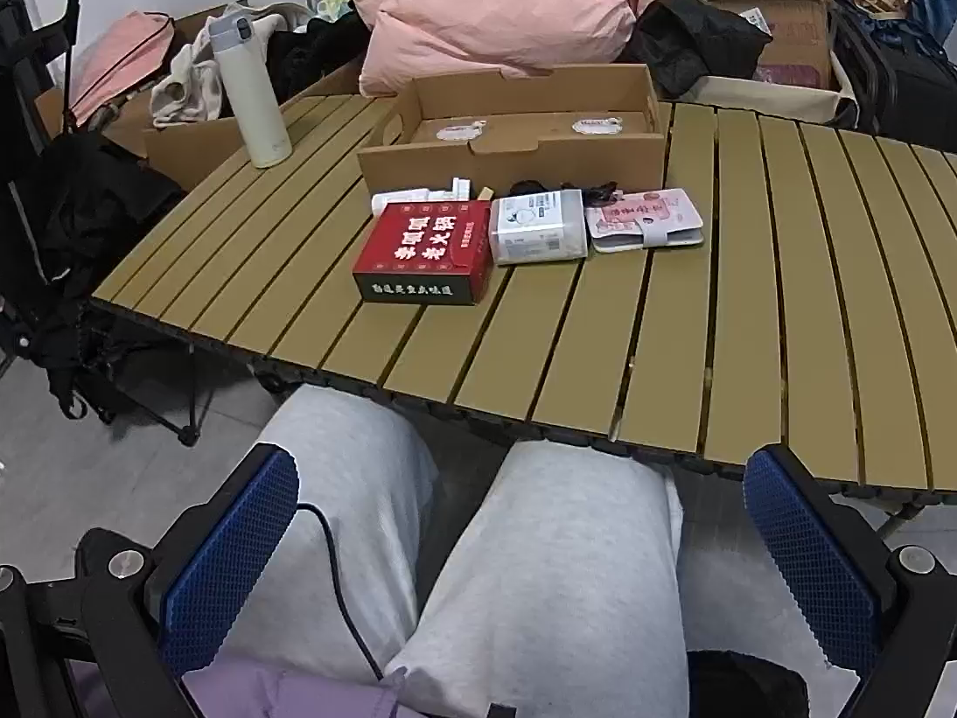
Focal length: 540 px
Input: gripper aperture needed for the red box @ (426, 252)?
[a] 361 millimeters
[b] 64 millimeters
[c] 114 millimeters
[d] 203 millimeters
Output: [c] 114 millimeters
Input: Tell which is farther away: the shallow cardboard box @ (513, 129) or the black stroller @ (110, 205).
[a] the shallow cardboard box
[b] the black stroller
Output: [b] the black stroller
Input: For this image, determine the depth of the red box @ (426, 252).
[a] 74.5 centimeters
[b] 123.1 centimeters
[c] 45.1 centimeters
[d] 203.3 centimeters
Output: [c] 45.1 centimeters
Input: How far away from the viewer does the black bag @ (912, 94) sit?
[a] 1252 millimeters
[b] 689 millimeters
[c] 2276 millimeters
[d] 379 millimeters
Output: [b] 689 millimeters
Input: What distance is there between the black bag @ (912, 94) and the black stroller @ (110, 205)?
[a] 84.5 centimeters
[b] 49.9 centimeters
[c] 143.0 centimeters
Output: [c] 143.0 centimeters
